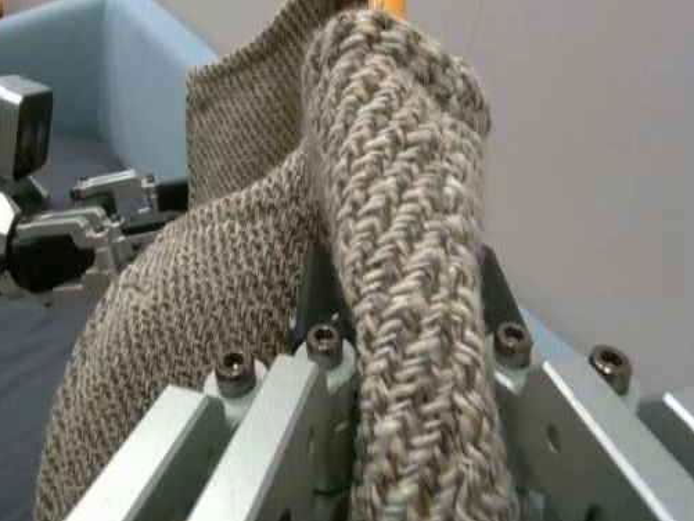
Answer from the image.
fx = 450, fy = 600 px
So is pixel (x=678, y=377) further from the camera than 10in, would you say? Yes or no? yes
How far back from pixel (x=261, y=266) is pixel (x=619, y=338) along the optical axis (inches)? 18.2
Can you tell how far pixel (x=245, y=240) is from the camera (inches)? 6.0
Distance of pixel (x=316, y=68) relative to pixel (x=619, y=338) (inches)? 25.0
